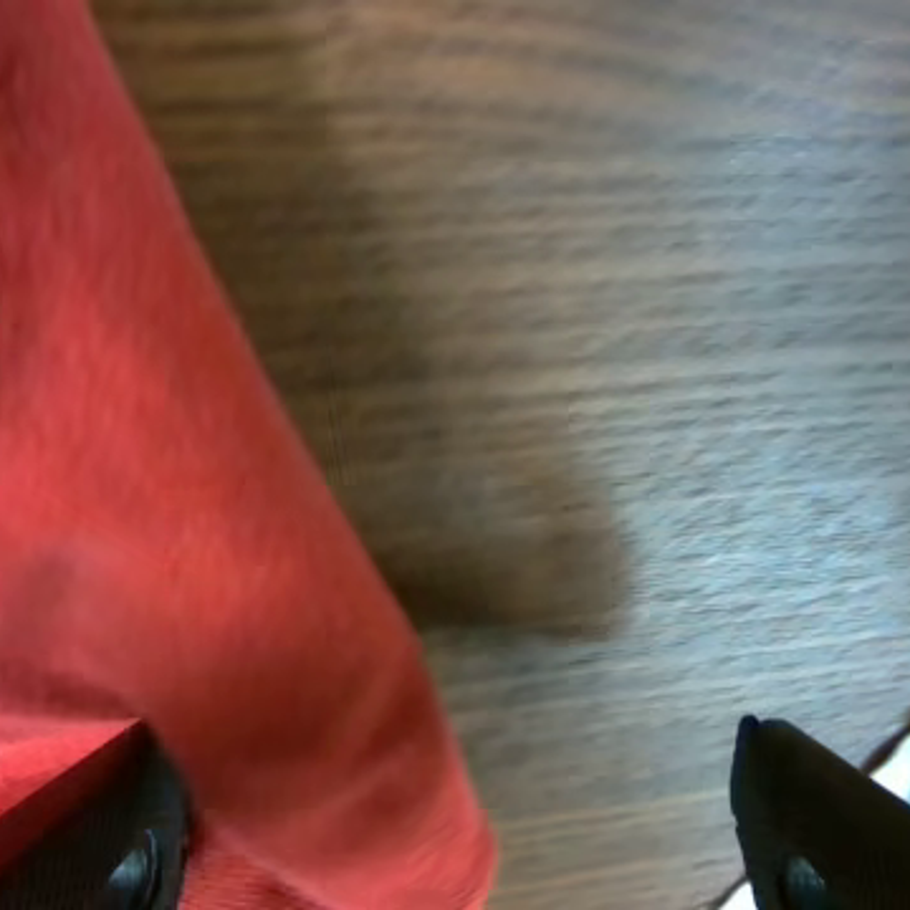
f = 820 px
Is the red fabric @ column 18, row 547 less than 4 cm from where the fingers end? nope
